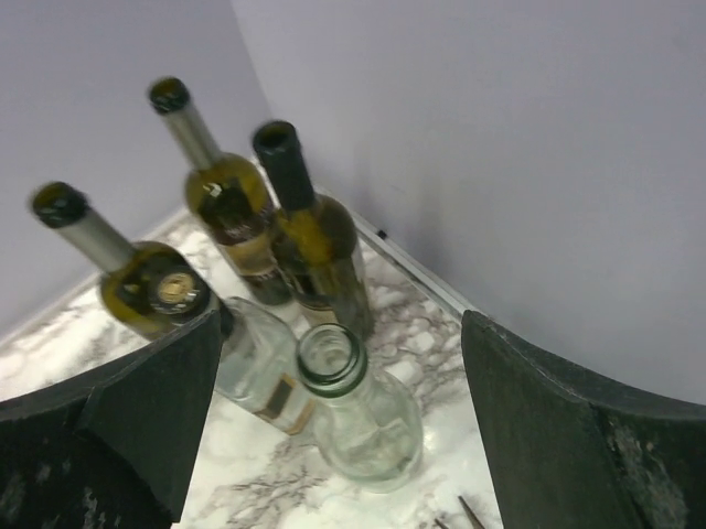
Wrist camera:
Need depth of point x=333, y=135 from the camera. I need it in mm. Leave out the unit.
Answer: 545
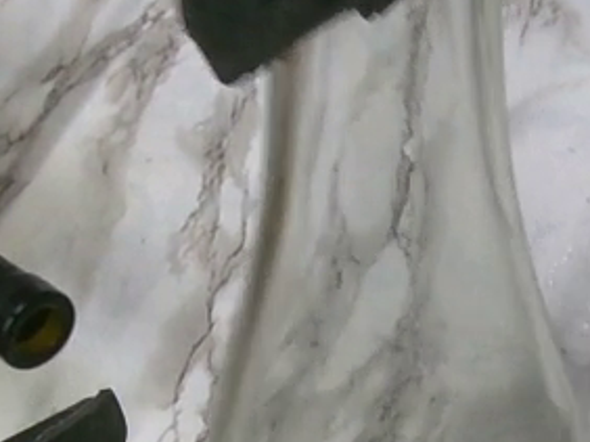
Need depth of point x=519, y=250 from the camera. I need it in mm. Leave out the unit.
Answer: 327
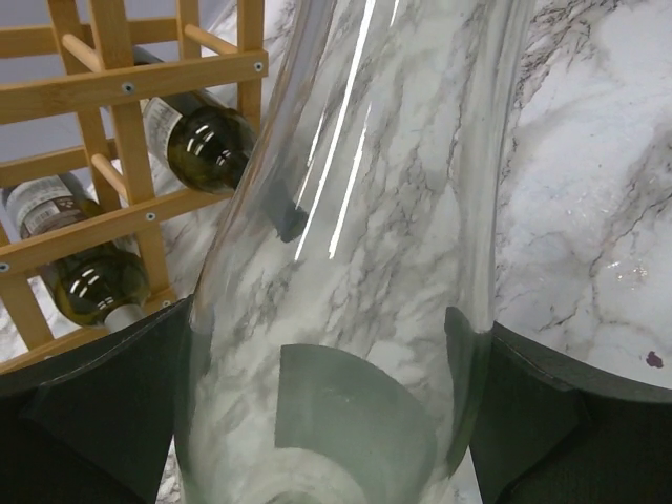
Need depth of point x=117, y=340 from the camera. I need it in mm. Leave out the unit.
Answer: 103
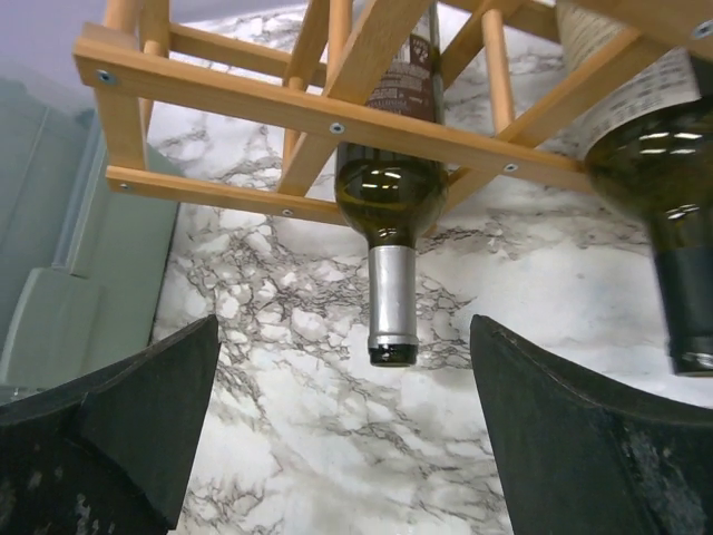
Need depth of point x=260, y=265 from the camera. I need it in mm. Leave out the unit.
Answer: 415
